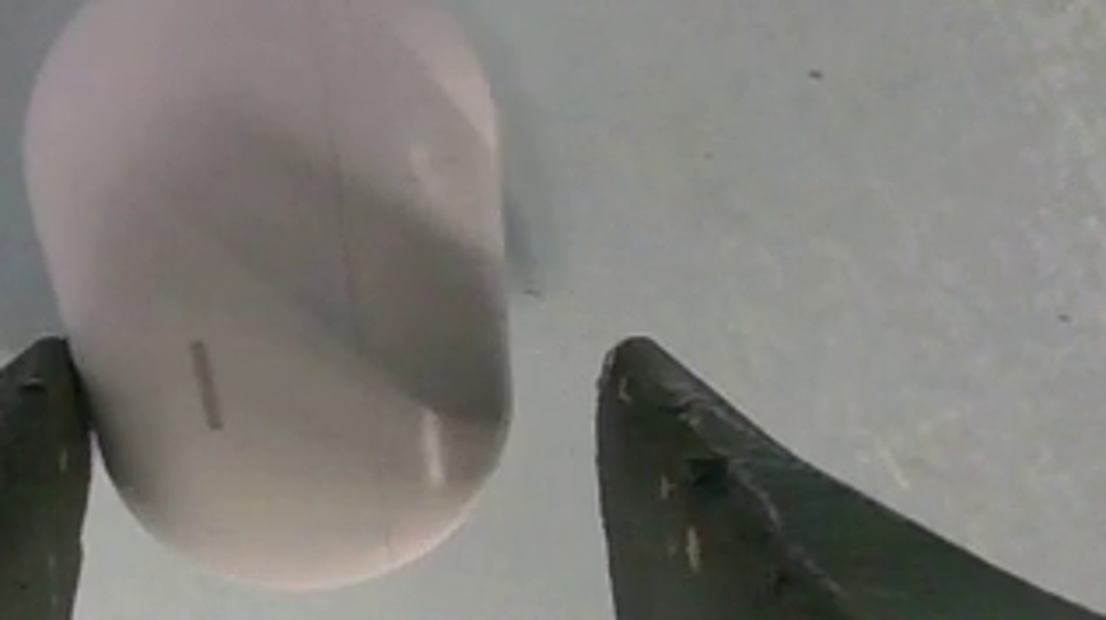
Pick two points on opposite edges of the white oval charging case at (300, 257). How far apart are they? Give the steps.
True size ≈ 4.1 cm
Endpoints: (48, 269), (503, 249)
Size in the image = √((503 - 48)² + (269 - 249)²) = 455 px
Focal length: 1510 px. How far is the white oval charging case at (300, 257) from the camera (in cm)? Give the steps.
Distance = focal length · true size / size in the image = 1510 · 4.1 / 455 = 13.6 cm
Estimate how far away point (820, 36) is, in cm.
14.3
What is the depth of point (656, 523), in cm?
12.2
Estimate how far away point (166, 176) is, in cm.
12.7
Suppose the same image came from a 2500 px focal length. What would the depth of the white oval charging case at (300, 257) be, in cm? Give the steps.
Distance = focal length · true size / size in the image = 2500 · 4.1 / 455 = 22.5 cm
